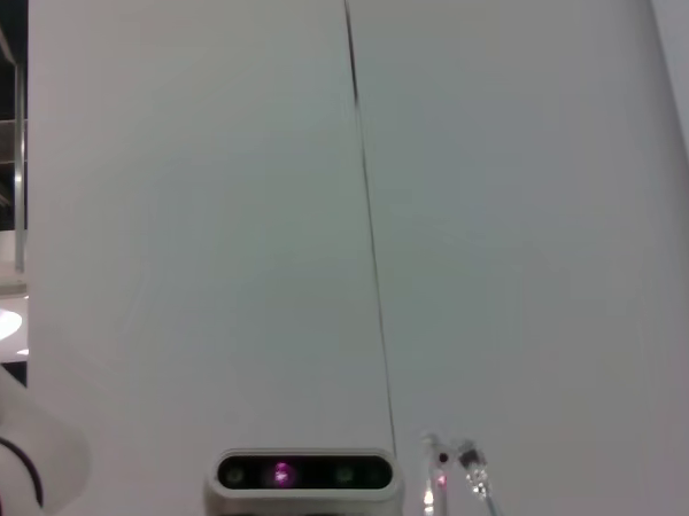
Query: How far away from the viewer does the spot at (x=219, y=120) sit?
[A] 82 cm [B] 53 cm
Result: [A]
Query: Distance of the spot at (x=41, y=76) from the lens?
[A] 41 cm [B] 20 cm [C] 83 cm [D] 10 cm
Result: [C]
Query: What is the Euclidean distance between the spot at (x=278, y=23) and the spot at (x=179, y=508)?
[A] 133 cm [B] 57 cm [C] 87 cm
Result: [B]
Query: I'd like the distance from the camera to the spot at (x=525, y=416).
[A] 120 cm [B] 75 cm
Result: [B]
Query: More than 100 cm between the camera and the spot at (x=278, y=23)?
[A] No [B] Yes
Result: [A]
